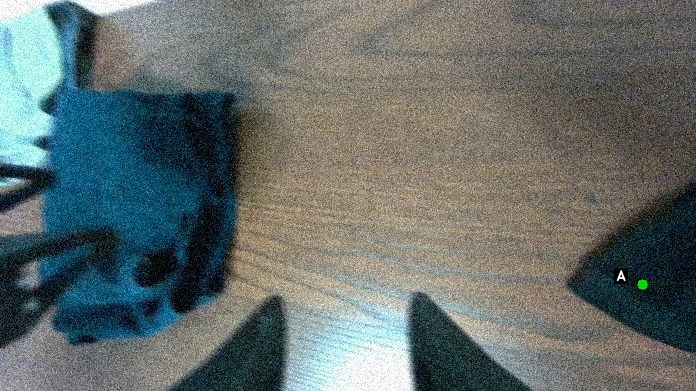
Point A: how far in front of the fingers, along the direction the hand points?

98 mm

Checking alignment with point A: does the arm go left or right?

Right

